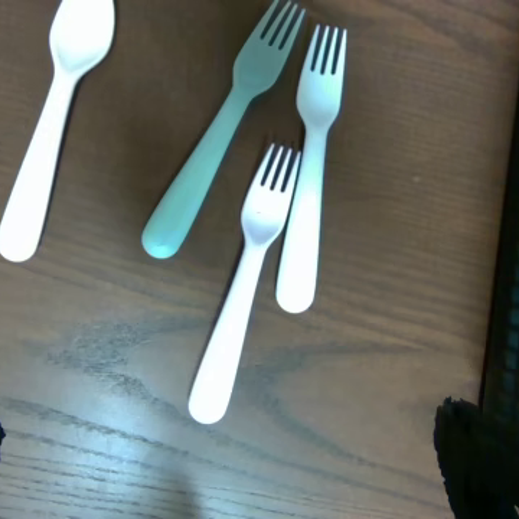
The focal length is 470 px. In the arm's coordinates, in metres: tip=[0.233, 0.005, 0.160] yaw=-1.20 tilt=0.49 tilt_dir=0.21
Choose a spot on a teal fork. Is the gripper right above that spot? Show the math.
Teal fork: at (216, 137)
Where the gripper would land: (184, 326)
Error right in the picture: about 0.018 m
Error up in the picture: about 0.107 m
Picture right, in the arm's axes = (cos(yaw), sin(yaw)) = (cos(-1.20), sin(-1.20)) = (0.362, -0.932)
Picture up, in the arm's axes = (-sin(yaw), cos(yaw)) = (0.932, 0.362)
Move = error right * picture right + error up * picture up = 0.018 * (0.362, -0.932) + 0.107 * (0.932, 0.362) = (0.106, 0.022) m
New position = tip + move = (0.233, 0.005) + (0.106, 0.022) = (0.339, 0.027) m
Distance to move = sqrt(0.106^2 + 0.022^2) = 0.108 m
Lined up (within 0.02 m)? 0.108 >= 0.02, so no
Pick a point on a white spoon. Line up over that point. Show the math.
White spoon: at (55, 123)
Where the gripper would land: (184, 326)
Error right in the picture: about -0.072 m
Error up in the picture: about 0.113 m
Picture right, in the arm's axes = (cos(yaw), sin(yaw)) = (cos(-1.20), sin(-1.20)) = (0.362, -0.932)
Picture up, in the arm's axes = (-sin(yaw), cos(yaw)) = (0.932, 0.362)
Move = error right * picture right + error up * picture up = -0.072 * (0.362, -0.932) + 0.113 * (0.932, 0.362) = (0.079, 0.108) m
New position = tip + move = (0.233, 0.005) + (0.079, 0.108) = (0.312, 0.113) m
Distance to move = sqrt(0.079^2 + 0.108^2) = 0.134 m
Lined up before moving (within 0.02 m)? 0.134 >= 0.02, so no
